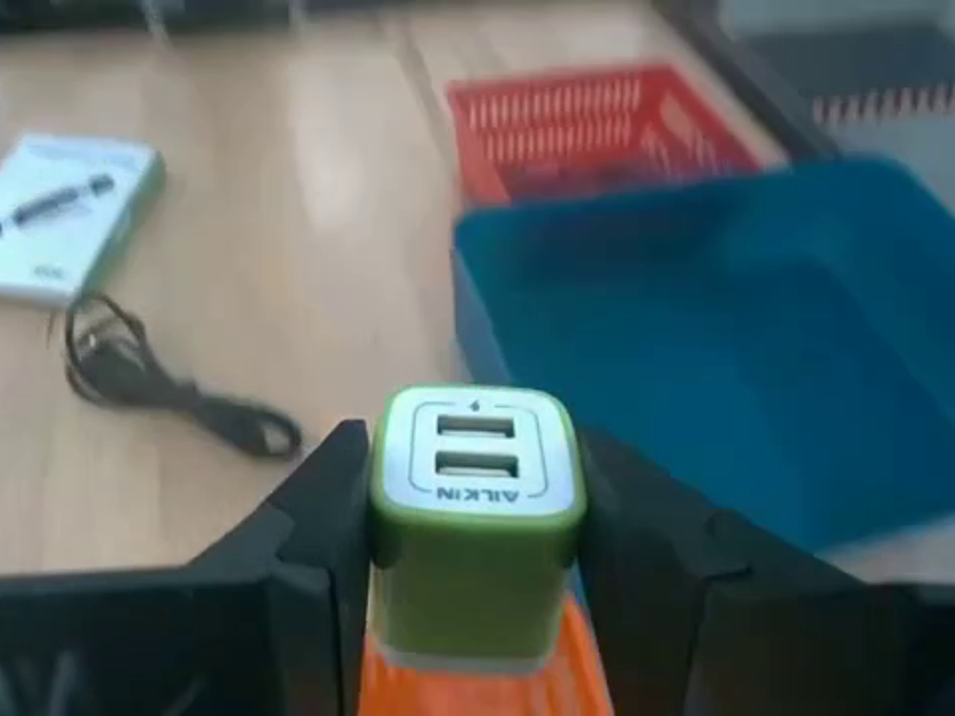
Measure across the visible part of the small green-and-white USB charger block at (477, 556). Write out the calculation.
Real size ≈ 4.6 cm
Edges: (477, 386), (477, 671)
Apparent size = 671 - 386 = 285 px
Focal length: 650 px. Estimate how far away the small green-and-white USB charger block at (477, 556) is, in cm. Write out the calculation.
Distance from the camera = focal length · real size / apparent size = 650 · 4.6 / 285 = 10.5 cm
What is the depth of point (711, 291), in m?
0.373
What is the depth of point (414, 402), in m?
0.104
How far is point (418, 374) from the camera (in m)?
0.328
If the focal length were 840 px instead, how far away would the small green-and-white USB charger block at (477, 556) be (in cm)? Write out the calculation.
Distance from the camera = focal length · real size / apparent size = 840 · 4.6 / 285 = 13.6 cm
